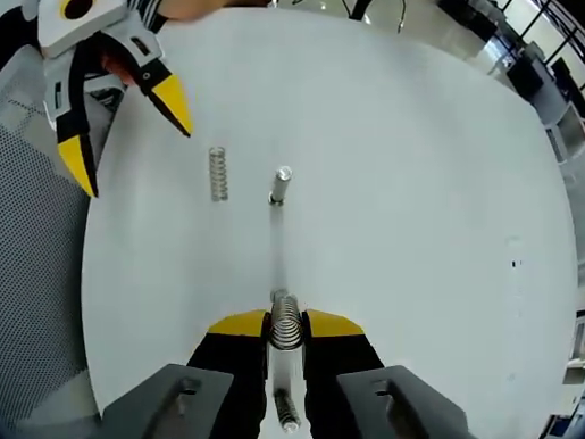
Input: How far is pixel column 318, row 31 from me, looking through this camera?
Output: 31.9 cm.
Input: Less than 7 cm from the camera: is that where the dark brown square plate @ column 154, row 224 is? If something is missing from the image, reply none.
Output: none
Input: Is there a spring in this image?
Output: Yes.
